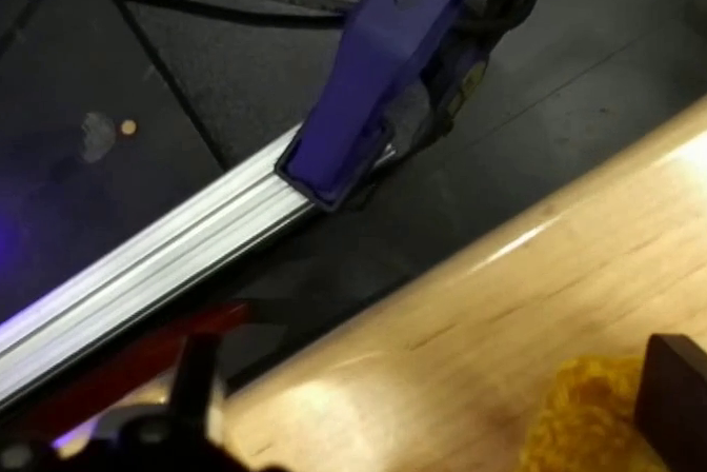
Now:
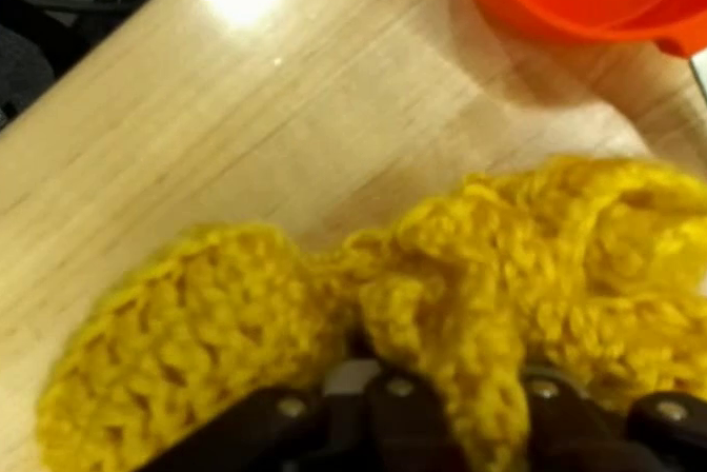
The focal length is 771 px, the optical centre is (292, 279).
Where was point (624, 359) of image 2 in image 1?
out of view
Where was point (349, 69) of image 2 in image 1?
out of view
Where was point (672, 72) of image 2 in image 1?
out of view
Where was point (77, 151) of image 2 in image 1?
[648, 234]
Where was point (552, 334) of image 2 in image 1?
out of view
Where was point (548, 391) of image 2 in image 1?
on the gripper
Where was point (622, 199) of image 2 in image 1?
out of view
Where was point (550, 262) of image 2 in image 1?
out of view
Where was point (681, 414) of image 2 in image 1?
on the gripper
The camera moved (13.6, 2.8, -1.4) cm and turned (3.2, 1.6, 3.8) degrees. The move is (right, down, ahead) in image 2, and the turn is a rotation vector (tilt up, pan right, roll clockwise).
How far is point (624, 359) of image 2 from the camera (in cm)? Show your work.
In image 1: out of view, so can't triangulate
Estimated depth ~ 14.8 cm
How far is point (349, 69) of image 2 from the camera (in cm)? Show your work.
In image 1: out of view, so can't triangulate
Estimated depth ~ 18.8 cm
